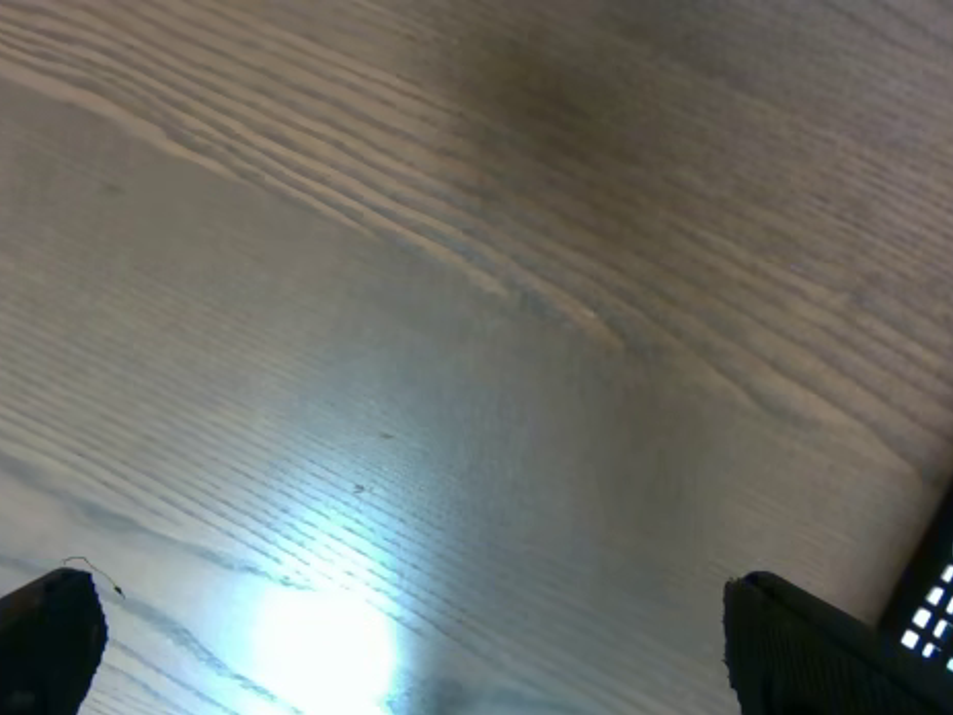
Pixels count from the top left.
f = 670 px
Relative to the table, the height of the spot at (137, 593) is 0 centimetres.
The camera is 35 centimetres above the table.
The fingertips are 25 centimetres off the table.
